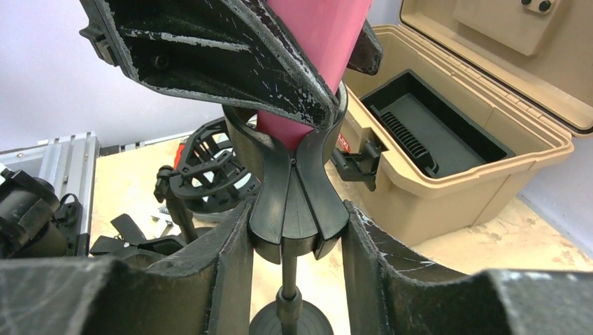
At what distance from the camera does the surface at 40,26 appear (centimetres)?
49.1 cm from the camera.
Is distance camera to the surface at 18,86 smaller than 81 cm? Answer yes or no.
Yes
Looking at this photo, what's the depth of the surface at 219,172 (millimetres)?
264 mm.
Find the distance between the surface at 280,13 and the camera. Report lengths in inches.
It's roughly 3.7 in from the lens.
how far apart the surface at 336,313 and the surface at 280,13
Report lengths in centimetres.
Roughly 38.5 cm in a straight line.
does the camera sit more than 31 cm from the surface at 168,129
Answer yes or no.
Yes
